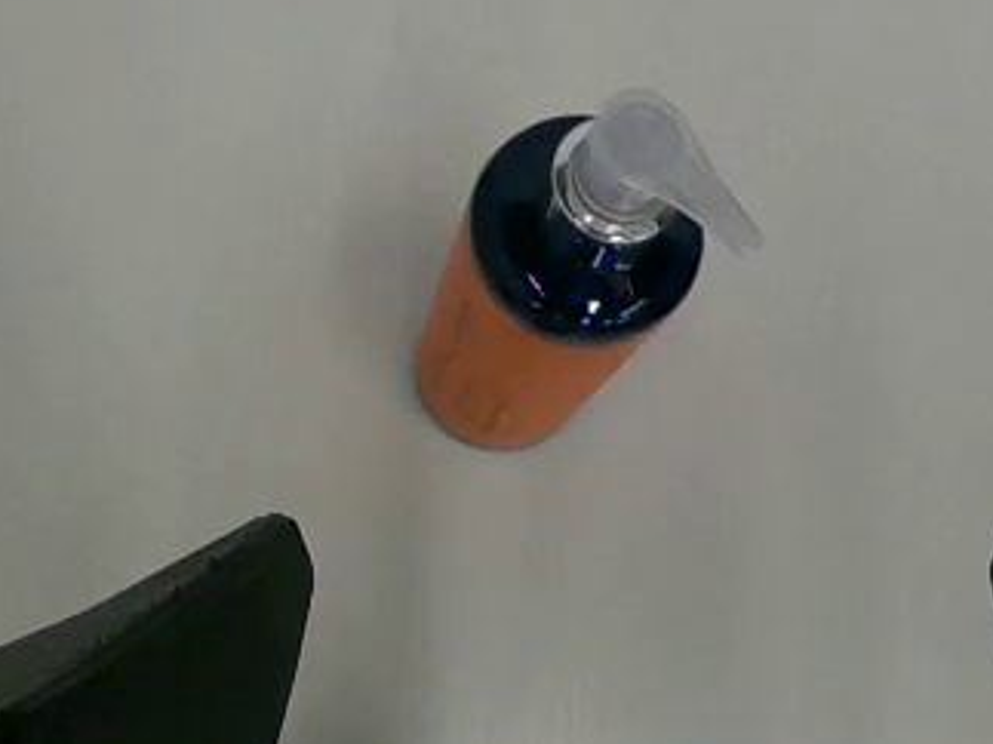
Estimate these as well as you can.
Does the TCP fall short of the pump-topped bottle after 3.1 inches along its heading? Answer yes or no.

yes

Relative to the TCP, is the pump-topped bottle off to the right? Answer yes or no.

no

